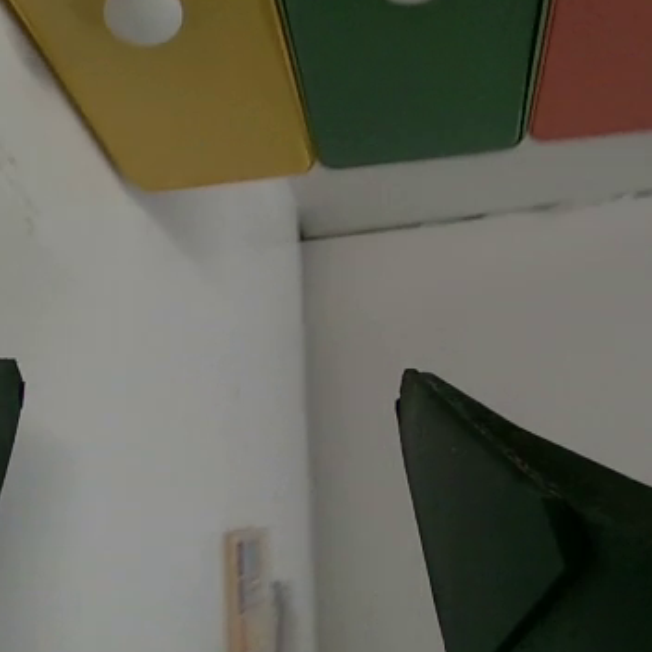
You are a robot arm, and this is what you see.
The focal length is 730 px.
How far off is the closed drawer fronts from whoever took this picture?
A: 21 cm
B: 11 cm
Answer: A
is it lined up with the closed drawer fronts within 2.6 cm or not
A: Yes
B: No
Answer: B
